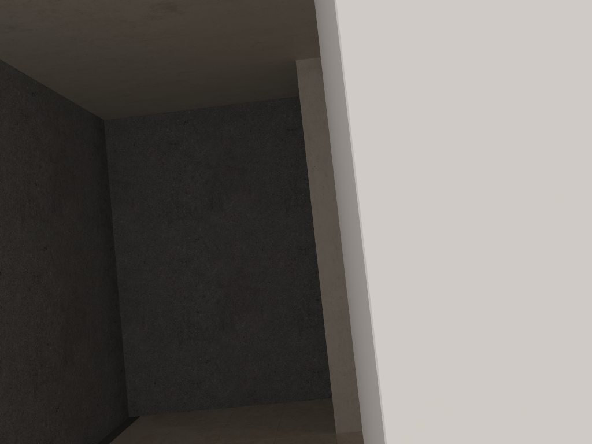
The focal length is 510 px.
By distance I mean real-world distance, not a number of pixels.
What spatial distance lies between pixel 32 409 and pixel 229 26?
2.45m

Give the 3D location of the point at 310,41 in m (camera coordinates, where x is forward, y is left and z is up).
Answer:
(3.21, -0.09, 1.13)

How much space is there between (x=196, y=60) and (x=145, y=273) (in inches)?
73.3

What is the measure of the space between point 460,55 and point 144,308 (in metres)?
4.17

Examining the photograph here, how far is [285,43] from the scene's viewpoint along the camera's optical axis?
126 inches

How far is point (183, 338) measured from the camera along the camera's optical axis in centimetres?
424

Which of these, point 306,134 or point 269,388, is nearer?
point 306,134

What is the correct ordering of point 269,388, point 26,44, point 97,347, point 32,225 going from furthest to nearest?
point 269,388 > point 97,347 > point 32,225 > point 26,44

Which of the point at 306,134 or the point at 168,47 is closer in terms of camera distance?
the point at 168,47

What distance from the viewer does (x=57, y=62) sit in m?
3.11

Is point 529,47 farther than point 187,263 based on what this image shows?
No

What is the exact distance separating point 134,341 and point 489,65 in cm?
426

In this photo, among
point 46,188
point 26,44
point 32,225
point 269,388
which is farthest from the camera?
point 269,388

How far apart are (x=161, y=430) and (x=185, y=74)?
2.58m

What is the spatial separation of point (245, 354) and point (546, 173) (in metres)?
3.99

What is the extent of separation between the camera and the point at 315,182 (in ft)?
11.3

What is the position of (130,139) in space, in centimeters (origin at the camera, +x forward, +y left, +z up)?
(436, 140, 70)

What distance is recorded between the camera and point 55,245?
11.1 feet

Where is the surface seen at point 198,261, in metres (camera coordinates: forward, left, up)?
(4.27, 0.81, -0.33)

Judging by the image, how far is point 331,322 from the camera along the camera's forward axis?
11.1ft

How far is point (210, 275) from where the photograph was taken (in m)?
4.25

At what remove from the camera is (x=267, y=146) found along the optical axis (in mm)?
4284

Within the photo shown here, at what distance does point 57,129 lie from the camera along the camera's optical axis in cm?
357
